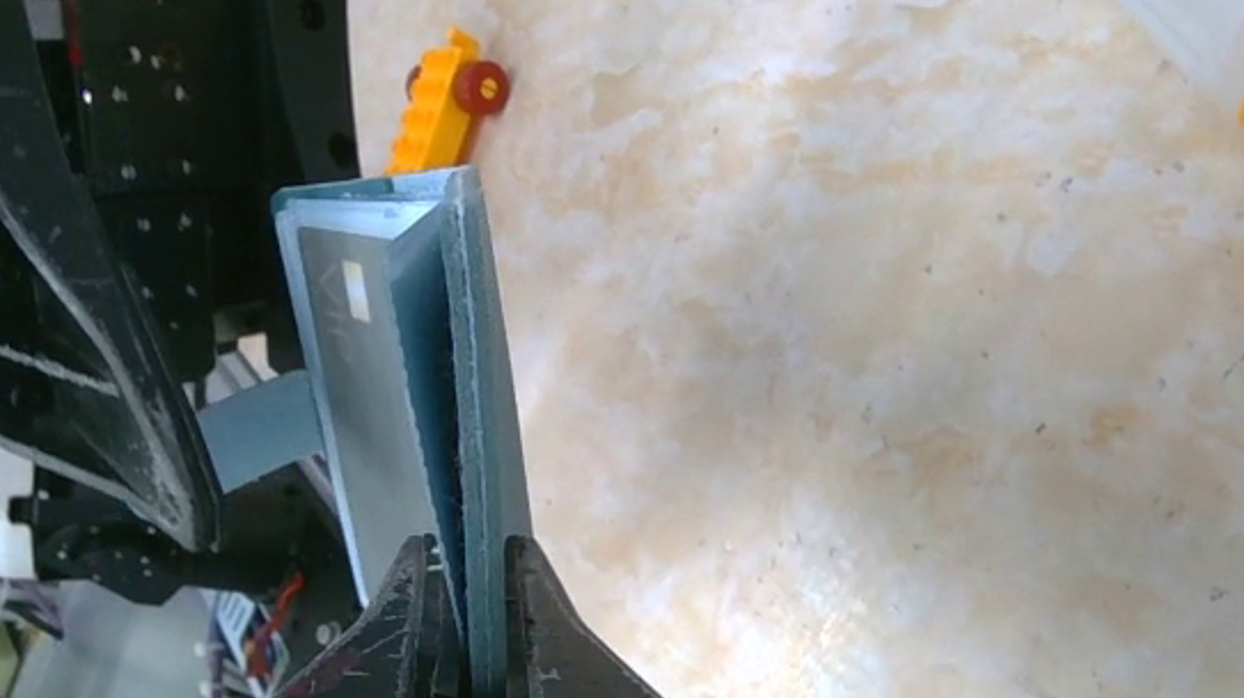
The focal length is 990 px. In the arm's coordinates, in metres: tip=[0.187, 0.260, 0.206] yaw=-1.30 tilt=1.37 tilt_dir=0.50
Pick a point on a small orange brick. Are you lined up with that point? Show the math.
Small orange brick: pixel (445, 92)
Spot straight below the gripper: (1011, 679)
Gap right in the image ≈ -0.205 m
Gap up in the image ≈ 0.310 m
Image right, in the arm's axes = (cos(yaw), sin(yaw)) = (cos(-1.30), sin(-1.30)) = (0.267, -0.964)
Image up, in the arm's axes = (-sin(yaw), cos(yaw)) = (0.964, 0.267)
Move = gap right × image right + gap up × image up = -0.205 × (0.267, -0.964) + 0.310 × (0.964, 0.267) = (0.244, 0.280) m
New position = tip + move = (0.187, 0.260) + (0.244, 0.280) = (0.431, 0.540) m
Distance to move = √(0.244² + 0.280²) = 0.371 m
Lined up (within 0.02 m)? 0.371 ≥ 0.02, so no
